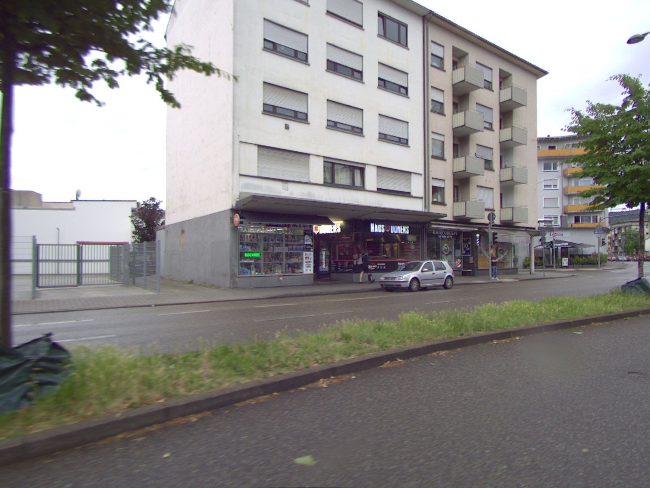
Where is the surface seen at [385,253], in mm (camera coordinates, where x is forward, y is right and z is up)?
(27011, 4065, -648)

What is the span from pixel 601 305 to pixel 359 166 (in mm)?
15037

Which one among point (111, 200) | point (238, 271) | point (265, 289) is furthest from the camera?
point (111, 200)

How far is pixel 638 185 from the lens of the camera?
12.3 metres

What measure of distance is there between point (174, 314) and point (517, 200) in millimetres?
29862

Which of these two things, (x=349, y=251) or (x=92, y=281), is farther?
(x=349, y=251)

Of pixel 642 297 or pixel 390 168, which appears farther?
pixel 390 168

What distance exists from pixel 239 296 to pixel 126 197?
160 ft

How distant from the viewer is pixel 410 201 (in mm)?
24906

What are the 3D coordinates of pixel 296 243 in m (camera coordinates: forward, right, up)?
(20.27, -1.47, 0.04)

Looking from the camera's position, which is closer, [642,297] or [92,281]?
[642,297]

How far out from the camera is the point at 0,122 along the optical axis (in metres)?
3.26

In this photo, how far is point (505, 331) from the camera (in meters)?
7.10

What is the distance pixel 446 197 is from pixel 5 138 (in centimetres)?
2611

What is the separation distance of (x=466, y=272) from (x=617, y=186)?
17.4 metres

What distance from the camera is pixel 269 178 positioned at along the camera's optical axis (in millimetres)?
18880

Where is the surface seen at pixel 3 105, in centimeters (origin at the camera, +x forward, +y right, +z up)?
(336, -278, 115)

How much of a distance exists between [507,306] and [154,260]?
43.8ft

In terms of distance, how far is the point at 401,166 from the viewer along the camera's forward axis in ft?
80.0

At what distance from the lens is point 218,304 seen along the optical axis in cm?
1252

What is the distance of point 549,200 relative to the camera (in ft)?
214

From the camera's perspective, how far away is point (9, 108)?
346cm

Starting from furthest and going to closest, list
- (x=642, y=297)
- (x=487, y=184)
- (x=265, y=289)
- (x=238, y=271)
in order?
(x=487, y=184)
(x=238, y=271)
(x=265, y=289)
(x=642, y=297)
